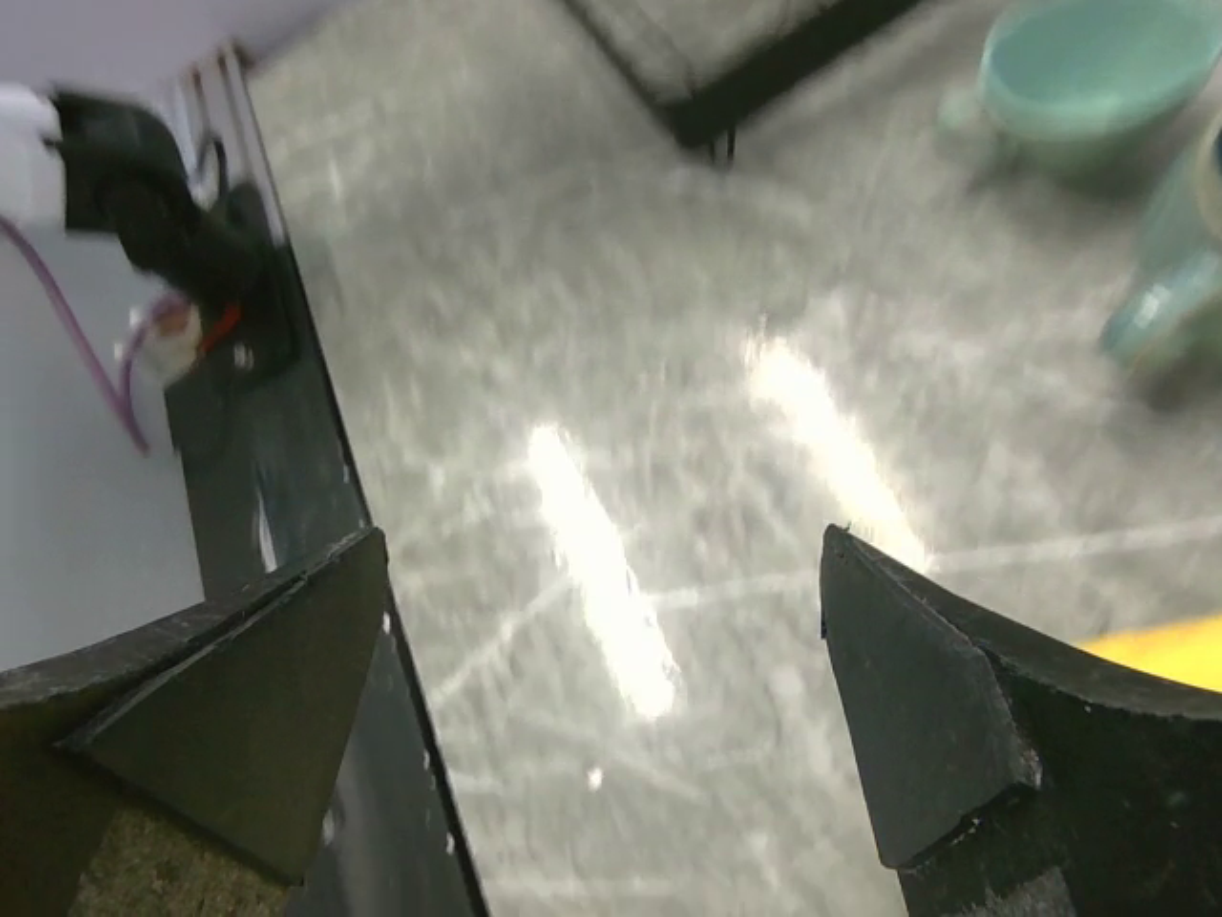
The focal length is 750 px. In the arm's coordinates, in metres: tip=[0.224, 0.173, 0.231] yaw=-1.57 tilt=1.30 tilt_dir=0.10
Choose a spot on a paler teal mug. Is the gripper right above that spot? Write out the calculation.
Paler teal mug: at (1079, 77)
Going straight down, the gripper lands at: (777, 676)
Offset right in the picture ≈ 0.175 m
Offset up in the picture ≈ 0.277 m
Picture right, in the arm's axes = (cos(yaw), sin(yaw)) = (cos(-1.57), sin(-1.57)) = (0.001, -1.000)
Picture up, in the arm's axes = (-sin(yaw), cos(yaw)) = (1.000, 0.001)
Move = offset right × picture right + offset up × picture up = 0.175 × (0.001, -1.000) + 0.277 × (1.000, 0.001) = (0.277, -0.175) m
Target = tip + move = (0.224, 0.173) + (0.277, -0.175) = (0.501, -0.002) m
Length of the move = √(0.277² + (-0.175)²) = 0.328 m
Lined up (within 0.02 m)? 0.328 ≥ 0.02, so no
